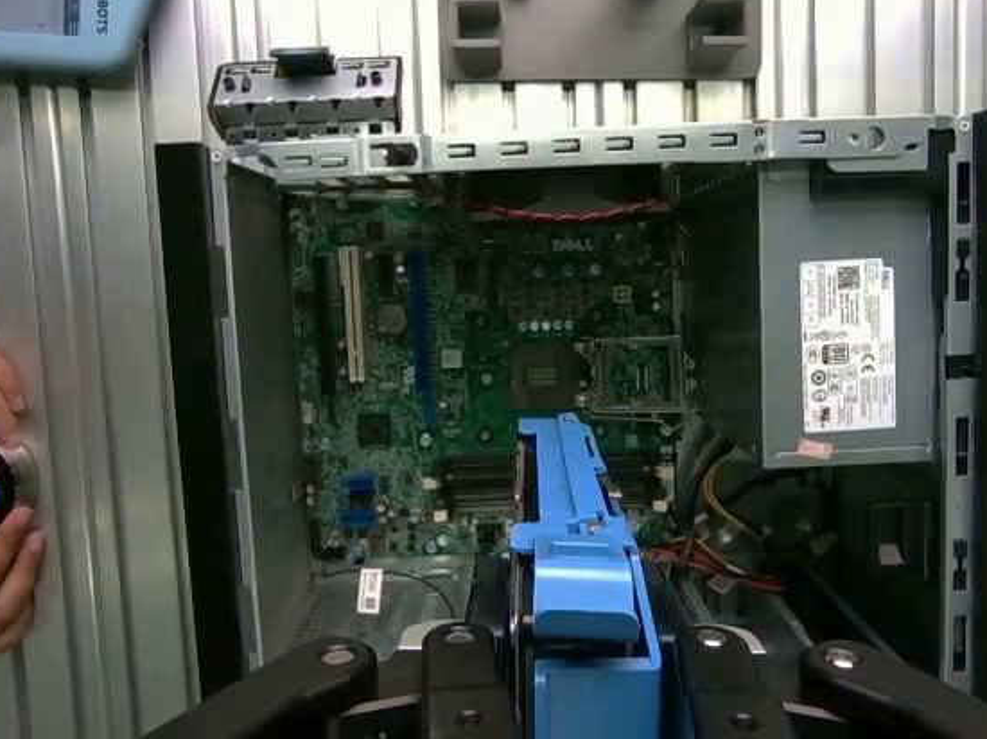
Operator: will need to grip the white sticker near [847, 295], how wide is it
1) 0.5 inches 2) 0.9 inches 3) 3.0 inches 4) 1.6 inches
Robot: 4
Operator: What's the real length of the white sticker near [847, 295], longest dimension?
1) 3.0 inches 2) 1.6 inches
Robot: 1
Operator: Tell me which of the green motherboard and the white sticker near [847, 295] is more distant from the lens.
1) the white sticker 2) the green motherboard
Robot: 2
